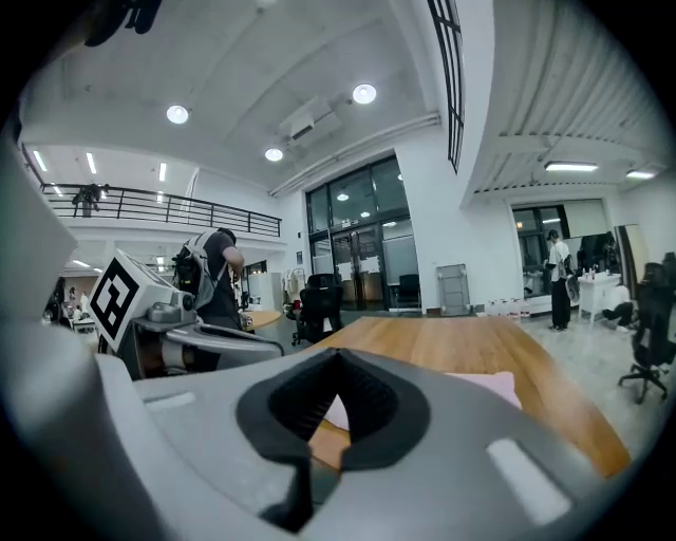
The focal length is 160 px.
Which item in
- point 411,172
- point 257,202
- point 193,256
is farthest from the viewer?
point 257,202

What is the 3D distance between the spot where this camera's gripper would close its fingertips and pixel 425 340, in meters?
0.742

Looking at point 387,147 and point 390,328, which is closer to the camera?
point 390,328

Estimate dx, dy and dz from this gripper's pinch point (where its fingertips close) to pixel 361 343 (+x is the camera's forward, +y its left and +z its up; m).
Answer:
(0.630, -0.117, -0.305)

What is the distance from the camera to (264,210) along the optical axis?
5.450 m

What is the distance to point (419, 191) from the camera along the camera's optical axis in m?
3.425

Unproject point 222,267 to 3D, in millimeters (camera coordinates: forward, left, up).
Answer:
(946, 798, 20)

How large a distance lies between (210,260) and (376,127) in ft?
16.992

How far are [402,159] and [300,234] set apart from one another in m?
3.973

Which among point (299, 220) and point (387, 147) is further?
point (299, 220)

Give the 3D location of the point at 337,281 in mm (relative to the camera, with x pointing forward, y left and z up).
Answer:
(5130, 59, -349)

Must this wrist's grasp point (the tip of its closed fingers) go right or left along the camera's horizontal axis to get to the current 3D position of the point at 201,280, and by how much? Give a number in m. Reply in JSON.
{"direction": "left", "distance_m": 0.846}

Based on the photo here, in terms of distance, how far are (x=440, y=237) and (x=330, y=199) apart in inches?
148.65

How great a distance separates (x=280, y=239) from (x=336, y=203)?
2.430m

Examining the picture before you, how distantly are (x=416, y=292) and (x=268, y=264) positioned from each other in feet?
18.812

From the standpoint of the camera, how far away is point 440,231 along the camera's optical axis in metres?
3.250

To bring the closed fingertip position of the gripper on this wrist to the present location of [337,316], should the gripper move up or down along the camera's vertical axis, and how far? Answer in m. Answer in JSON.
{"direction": "down", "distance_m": 0.511}

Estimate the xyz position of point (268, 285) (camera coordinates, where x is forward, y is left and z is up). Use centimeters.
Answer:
(571.9, 266.1, -56.6)

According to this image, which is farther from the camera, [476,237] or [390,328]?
[476,237]

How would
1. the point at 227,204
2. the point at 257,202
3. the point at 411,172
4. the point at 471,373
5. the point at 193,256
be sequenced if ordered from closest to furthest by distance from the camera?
1. the point at 471,373
2. the point at 193,256
3. the point at 411,172
4. the point at 227,204
5. the point at 257,202

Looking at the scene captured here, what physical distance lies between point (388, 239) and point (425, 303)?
1.976 meters

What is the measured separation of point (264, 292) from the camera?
5.868 metres

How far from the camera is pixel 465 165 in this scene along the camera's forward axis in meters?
1.813

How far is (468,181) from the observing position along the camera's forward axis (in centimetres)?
190.9

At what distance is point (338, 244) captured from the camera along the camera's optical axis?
16.690 ft

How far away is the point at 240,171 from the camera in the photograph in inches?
178.51

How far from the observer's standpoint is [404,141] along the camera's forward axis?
136.38 inches
